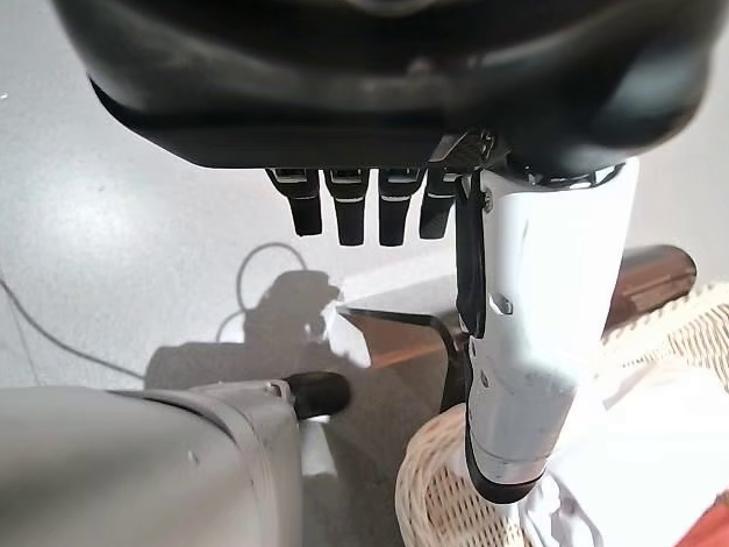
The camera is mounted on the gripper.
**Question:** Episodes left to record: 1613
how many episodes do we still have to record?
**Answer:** There are 1613 episodes left to record.

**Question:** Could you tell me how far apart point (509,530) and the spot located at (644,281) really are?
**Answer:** 23.9cm or so.

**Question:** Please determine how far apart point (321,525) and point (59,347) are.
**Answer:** About 44.1cm.

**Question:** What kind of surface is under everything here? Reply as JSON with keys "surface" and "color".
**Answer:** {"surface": "smooth floor", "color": "light grey"}

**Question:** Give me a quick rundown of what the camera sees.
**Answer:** A black robot hand with several dark fingers and a big white thumb-like part hangs over a smooth light grey floor. Below it are woven wicker with white fabric at the lower right, a brown piece with a dark bracket, and a pale rounded robot part at the lower left. A thin cable and a dark shadow show on the floor.

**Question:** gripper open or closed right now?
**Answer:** Open, fingers extended

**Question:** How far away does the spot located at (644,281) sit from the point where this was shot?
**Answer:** The depth is 33.3cm.

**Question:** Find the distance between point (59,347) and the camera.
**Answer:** Roughly 52.4cm.

